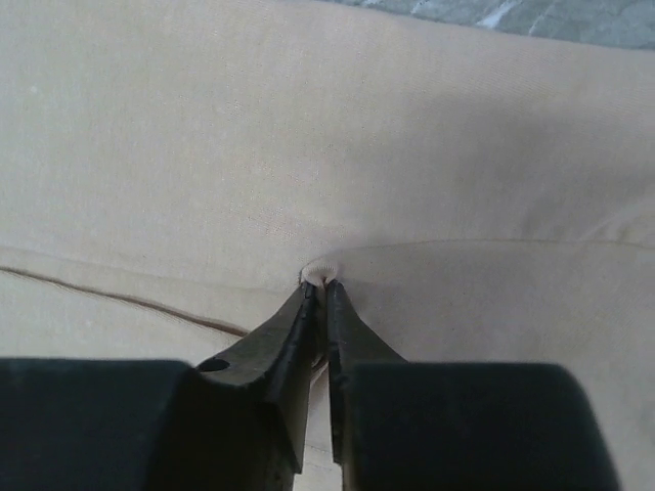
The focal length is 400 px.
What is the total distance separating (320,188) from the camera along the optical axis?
0.145 metres

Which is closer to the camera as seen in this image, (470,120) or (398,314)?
(470,120)

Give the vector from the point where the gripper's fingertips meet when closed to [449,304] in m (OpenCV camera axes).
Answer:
(0.049, 0.005, 0.006)

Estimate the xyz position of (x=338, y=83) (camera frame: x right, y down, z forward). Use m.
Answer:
(0.001, -0.054, 0.135)

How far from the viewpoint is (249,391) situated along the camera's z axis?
1.67 inches

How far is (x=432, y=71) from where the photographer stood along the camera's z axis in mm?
133

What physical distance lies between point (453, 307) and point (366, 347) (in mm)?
79

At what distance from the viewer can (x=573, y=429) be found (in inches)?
1.20

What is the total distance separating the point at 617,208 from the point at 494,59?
69 millimetres

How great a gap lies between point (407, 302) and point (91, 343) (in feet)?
0.428

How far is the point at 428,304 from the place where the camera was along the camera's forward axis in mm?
155

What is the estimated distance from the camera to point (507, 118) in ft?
0.447

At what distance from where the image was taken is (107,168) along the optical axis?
0.146m

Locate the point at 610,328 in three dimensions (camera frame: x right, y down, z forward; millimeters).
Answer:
(106, 33, 154)

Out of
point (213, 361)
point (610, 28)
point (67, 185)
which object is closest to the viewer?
point (213, 361)

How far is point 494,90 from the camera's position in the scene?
13.4cm

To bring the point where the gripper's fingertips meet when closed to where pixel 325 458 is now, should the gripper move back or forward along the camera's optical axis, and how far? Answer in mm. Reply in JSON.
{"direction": "forward", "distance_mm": 25}

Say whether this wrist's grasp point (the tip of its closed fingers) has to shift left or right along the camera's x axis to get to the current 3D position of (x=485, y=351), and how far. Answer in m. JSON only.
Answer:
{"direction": "right", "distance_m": 0.065}

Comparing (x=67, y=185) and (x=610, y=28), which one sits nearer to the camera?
(x=610, y=28)

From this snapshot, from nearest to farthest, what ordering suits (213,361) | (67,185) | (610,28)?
(213,361), (610,28), (67,185)

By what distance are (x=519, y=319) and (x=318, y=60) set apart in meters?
0.121

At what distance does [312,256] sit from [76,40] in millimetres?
109

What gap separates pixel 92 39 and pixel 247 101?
5.5 centimetres

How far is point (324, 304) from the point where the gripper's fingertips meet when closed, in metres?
0.004

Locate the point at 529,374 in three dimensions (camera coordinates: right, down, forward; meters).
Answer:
(0.016, 0.011, 0.033)

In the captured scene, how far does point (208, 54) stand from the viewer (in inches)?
5.28
